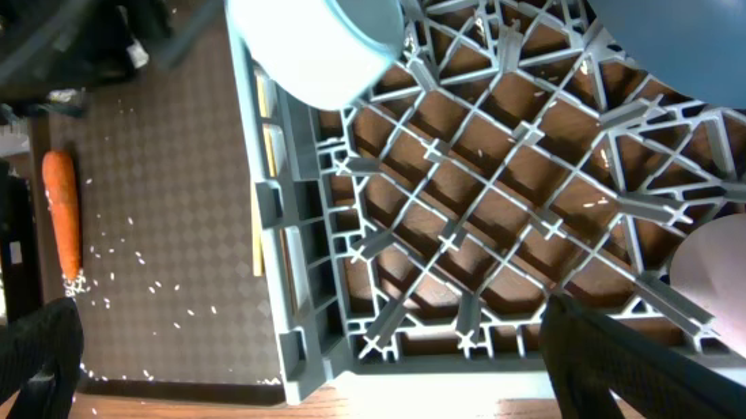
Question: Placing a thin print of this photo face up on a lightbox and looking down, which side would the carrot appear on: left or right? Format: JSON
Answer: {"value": "left"}

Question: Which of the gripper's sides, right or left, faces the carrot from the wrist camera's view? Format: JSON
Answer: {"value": "left"}

